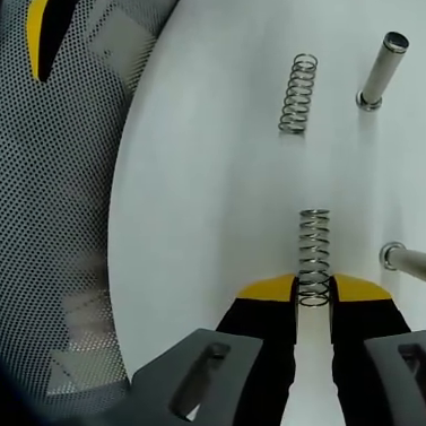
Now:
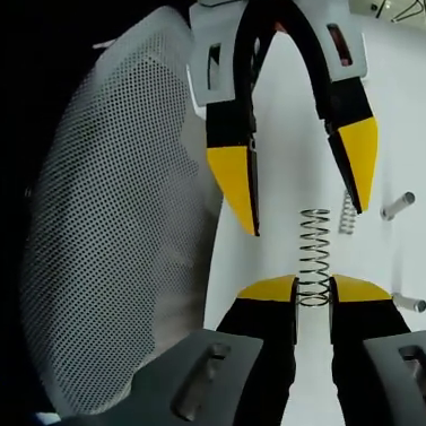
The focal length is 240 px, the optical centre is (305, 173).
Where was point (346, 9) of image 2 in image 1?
moved
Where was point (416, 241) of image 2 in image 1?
[425, 145]
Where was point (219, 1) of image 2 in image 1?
out of view
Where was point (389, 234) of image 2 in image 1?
[375, 132]
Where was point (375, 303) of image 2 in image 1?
on the gripper
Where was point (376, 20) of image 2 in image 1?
out of view
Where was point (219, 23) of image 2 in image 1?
out of view
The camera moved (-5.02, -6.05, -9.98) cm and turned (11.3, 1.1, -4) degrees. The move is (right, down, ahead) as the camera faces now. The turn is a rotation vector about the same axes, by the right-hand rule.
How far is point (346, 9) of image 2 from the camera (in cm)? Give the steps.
Same point in image 1: it moved, so can't triangulate
Depth ≈ 10.7 cm
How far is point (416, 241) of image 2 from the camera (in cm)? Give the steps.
Same point in image 1: (425, 145)
Lens distortion: too large to triangulate
Depth ≈ 24.1 cm
